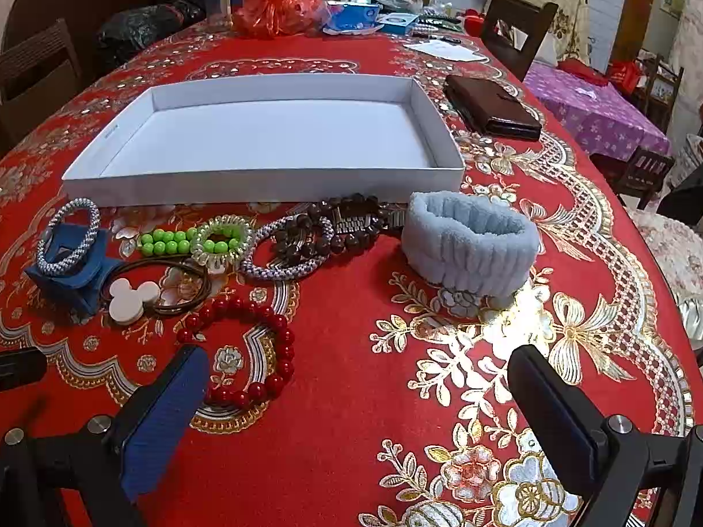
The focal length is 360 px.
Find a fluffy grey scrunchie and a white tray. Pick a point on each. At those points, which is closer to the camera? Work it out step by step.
Fluffy grey scrunchie: pixel (463, 241), depth ≈ 18.1 cm
White tray: pixel (255, 138), depth ≈ 32.9 cm
Compare the depths: 18.1 < 32.9
Answer: fluffy grey scrunchie
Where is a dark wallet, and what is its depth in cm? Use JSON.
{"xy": [486, 107], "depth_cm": 38.2}
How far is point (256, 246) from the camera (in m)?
0.227
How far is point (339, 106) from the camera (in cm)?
38.9
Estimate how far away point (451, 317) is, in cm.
19.7
